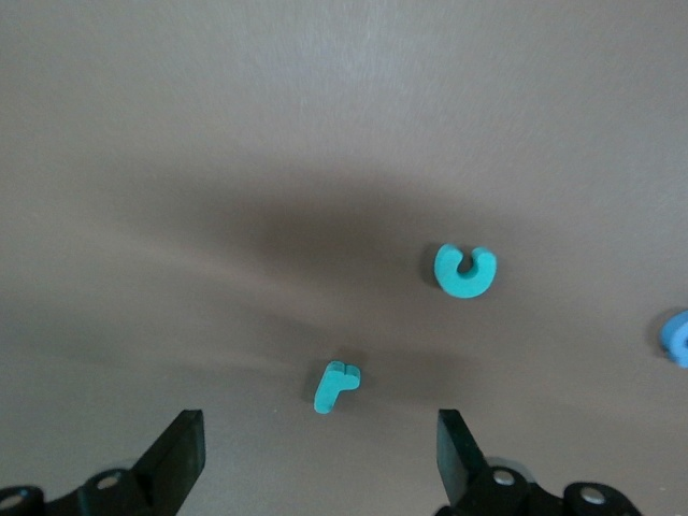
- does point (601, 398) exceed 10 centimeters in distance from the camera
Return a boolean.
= true
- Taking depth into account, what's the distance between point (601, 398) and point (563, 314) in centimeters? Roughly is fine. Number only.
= 5
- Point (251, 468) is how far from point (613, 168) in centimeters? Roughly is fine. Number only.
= 22
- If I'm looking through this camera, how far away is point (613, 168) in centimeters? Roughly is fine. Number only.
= 17
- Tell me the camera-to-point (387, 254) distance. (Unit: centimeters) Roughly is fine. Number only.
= 18
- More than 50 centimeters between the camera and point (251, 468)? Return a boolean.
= false
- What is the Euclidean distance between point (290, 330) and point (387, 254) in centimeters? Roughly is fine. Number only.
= 6
